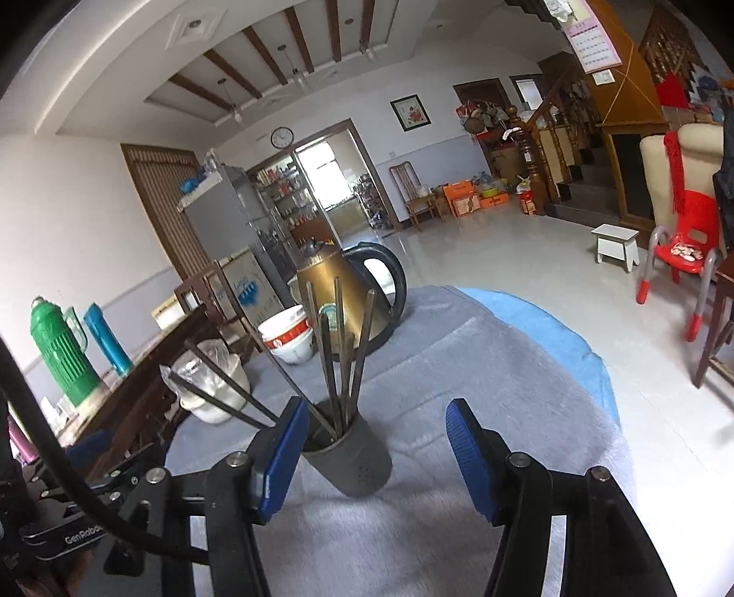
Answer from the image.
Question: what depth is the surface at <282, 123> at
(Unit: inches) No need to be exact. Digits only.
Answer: 155

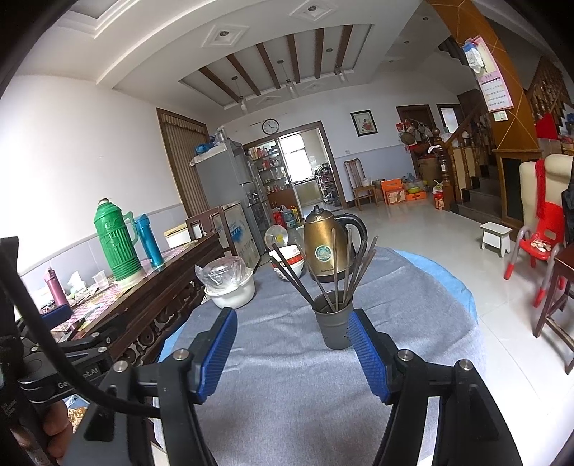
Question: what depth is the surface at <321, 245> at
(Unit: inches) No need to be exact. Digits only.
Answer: 26

